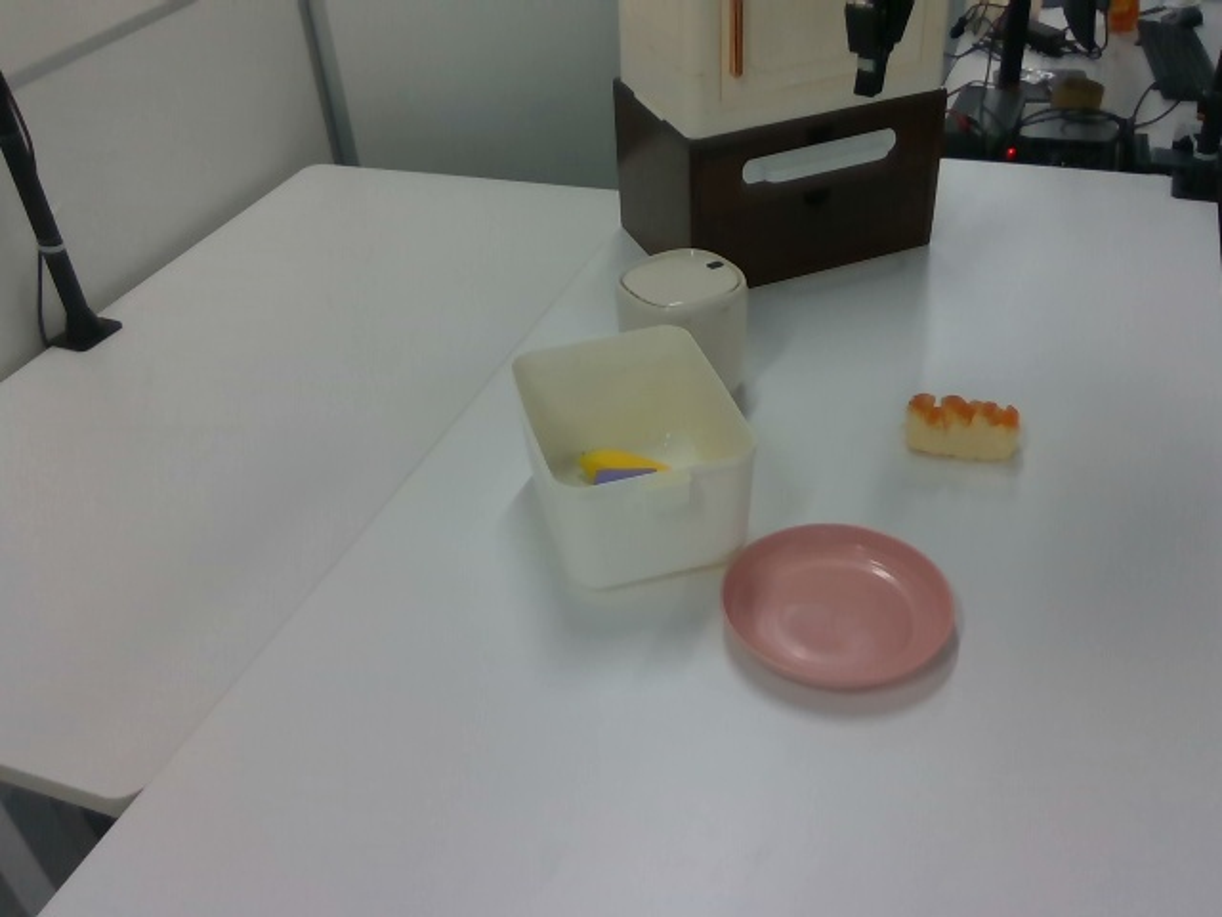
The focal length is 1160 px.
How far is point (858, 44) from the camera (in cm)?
109.9
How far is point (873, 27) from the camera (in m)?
1.069
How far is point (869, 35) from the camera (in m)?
1.071
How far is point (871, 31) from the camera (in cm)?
106.9
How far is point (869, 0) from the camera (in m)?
1.061
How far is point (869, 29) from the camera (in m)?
1.065
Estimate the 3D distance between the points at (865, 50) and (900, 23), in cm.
5.2
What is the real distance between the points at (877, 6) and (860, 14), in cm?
3.0
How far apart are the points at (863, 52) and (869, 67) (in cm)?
2.5
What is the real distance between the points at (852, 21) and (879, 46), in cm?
5.0
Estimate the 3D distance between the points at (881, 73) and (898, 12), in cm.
5.8
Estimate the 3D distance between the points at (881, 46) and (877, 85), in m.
0.040
